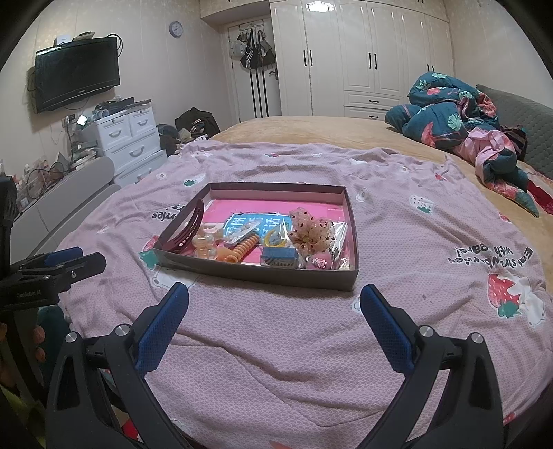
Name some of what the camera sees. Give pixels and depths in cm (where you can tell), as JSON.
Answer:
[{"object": "orange coil hair tie", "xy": [242, 250]}, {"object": "teal floral blanket", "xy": [449, 117]}, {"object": "shallow dark box", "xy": [263, 273], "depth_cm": 26.2}, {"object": "pink strawberry quilt", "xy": [397, 242], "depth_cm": 30.9}, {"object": "dotted bow", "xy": [311, 231], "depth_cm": 30.7}]

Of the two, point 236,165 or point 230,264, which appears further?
point 236,165

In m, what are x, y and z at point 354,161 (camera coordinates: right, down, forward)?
(0.242, -0.197, 0.585)

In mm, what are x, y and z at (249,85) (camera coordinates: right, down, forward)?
(-402, -2251, 2817)

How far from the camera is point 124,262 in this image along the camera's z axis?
31.1 cm

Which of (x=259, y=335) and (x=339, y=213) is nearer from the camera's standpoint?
(x=259, y=335)

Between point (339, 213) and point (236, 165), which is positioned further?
point (236, 165)

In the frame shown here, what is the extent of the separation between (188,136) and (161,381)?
1.974 metres

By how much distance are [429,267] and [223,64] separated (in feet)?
12.173

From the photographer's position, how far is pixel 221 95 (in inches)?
108.96

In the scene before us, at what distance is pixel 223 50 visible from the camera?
96.45 inches

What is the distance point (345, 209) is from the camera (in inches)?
15.03

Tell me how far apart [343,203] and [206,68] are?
304.9cm

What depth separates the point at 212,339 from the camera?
0.207 m

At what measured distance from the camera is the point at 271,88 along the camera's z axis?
2.755 metres

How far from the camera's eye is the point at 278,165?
0.551m

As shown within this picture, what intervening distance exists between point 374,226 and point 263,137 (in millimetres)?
799

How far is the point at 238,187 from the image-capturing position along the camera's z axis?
0.458 metres
